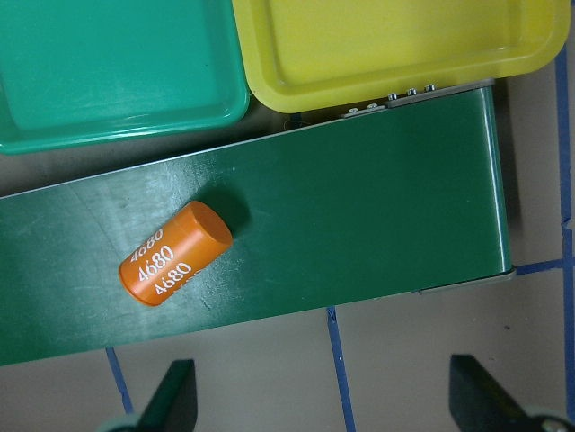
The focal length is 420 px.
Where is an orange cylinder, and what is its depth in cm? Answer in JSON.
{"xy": [196, 236], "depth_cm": 30.7}
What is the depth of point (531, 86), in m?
0.369
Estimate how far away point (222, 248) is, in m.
0.317
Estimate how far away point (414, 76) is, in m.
0.343
